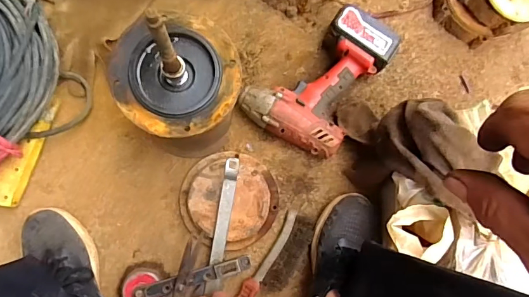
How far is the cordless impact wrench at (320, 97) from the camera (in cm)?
64.5
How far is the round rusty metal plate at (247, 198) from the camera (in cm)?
64.3
